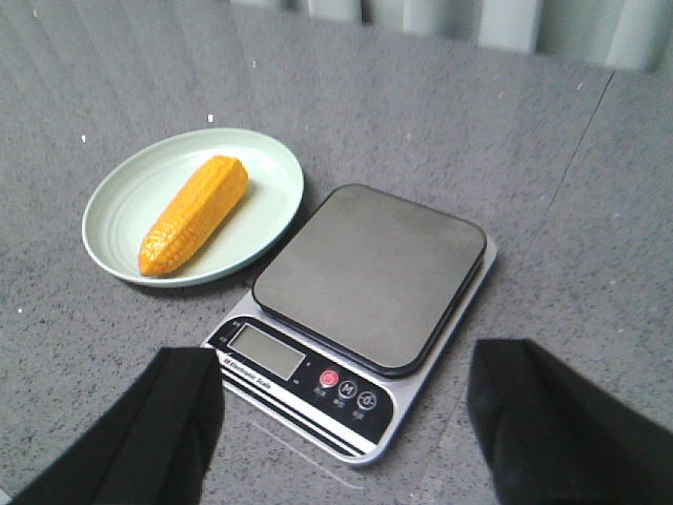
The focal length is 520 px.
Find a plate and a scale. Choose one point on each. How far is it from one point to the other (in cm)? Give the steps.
Plate: at (124, 205), depth ≈ 50.4 cm
Scale: at (334, 339), depth ≈ 35.1 cm
Gap across the image ≈ 22.7 cm
Depth gap = 50.4 − 35.1 = 15.3 cm
Straight-line distance = √(gap across the image² + depth gap²) = √(22.7² + 15.3²) = 27.4 cm
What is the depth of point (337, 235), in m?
0.412
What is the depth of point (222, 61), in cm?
68.5
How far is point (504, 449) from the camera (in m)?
0.082
